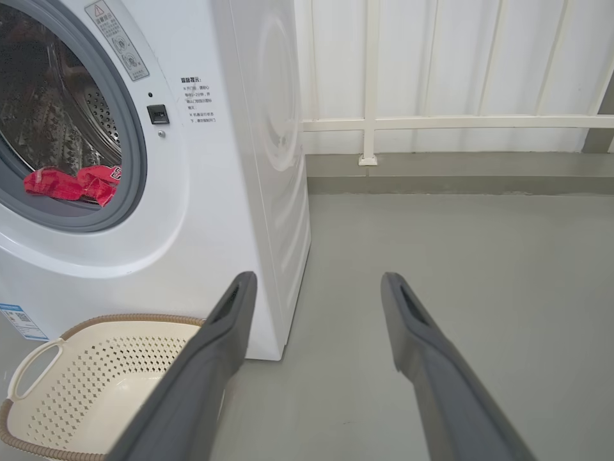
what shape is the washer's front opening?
round
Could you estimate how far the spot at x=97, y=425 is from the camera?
20.8 inches.
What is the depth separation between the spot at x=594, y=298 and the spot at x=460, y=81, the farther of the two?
18.0 inches.
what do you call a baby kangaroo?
a joey
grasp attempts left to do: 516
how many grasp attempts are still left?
There are 516 grasp attempts left.
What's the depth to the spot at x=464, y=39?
41.1 inches.
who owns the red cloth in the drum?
can't tell from the photo
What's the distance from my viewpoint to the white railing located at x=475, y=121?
44.4 inches.
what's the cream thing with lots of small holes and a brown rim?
a laundry basket
